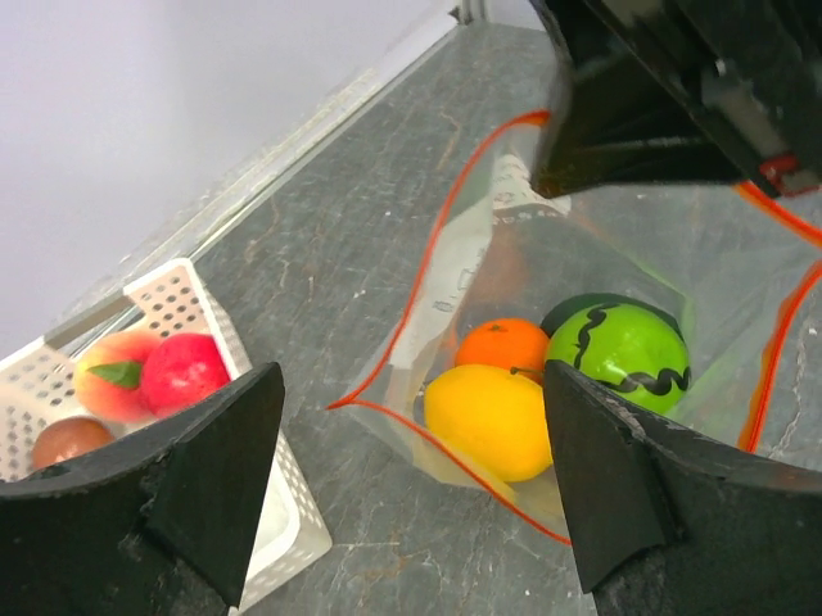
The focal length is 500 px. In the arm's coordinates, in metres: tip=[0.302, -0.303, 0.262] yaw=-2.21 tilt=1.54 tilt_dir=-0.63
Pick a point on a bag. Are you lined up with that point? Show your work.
Bag: at (698, 253)
Where the gripper would land if it went straight down: (502, 548)
Error right in the image ≈ 0.195 m
Error up in the image ≈ 0.221 m
Image right, in the arm's axes = (cos(yaw), sin(yaw)) = (cos(-2.21), sin(-2.21)) = (-0.597, -0.803)
Image up, in the arm's axes = (-sin(yaw), cos(yaw)) = (0.803, -0.597)
Move = error right × image right + error up × image up = 0.195 × (-0.597, -0.803) + 0.221 × (0.803, -0.597) = (0.061, -0.289) m
Goal = tip + move = (0.302, -0.303) + (0.061, -0.289) = (0.363, -0.592) m
Length of the move = √(0.061² + (-0.289)²) = 0.295 m
Lined up (within 0.02 m)? 0.295 ≥ 0.02, so no
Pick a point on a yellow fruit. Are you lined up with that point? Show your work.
Yellow fruit: at (483, 411)
Where the gripper would land if it went straight down: (502, 548)
Error right in the image ≈ 0.008 m (measured in the arm's xy plane; from this camera angle, the point appears left of the landing spot)
Error up in the image ≈ 0.047 m
Image right, in the arm's axes = (cos(yaw), sin(yaw)) = (cos(-2.21), sin(-2.21)) = (-0.597, -0.803)
Image up, in the arm's axes = (-sin(yaw), cos(yaw)) = (0.803, -0.597)
Move = error right × image right + error up × image up = 0.008 × (-0.597, -0.803) + 0.047 × (0.803, -0.597) = (0.033, -0.034) m
Goal = tip + move = (0.302, -0.303) + (0.033, -0.034) = (0.335, -0.337) m
Length of the move = √(0.033² + (-0.034)²) = 0.047 m
Lined up (within 0.02 m)? 0.047 ≥ 0.02, so no
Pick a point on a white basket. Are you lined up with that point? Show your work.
White basket: at (172, 300)
Where the gripper would land if it went straight down: (502, 548)
Error right in the image ≈ -0.280 m
Error up in the image ≈ 0.221 m
Image right, in the arm's axes = (cos(yaw), sin(yaw)) = (cos(-2.21), sin(-2.21)) = (-0.597, -0.803)
Image up, in the arm's axes = (-sin(yaw), cos(yaw)) = (0.803, -0.597)
Move = error right × image right + error up × image up = -0.280 × (-0.597, -0.803) + 0.221 × (0.803, -0.597) = (0.345, 0.093) m
Goal = tip + move = (0.302, -0.303) + (0.345, 0.093) = (0.647, -0.210) m
Length of the move = √(0.345² + 0.093²) = 0.357 m
Lined up (within 0.02 m)? 0.357 ≥ 0.02, so no
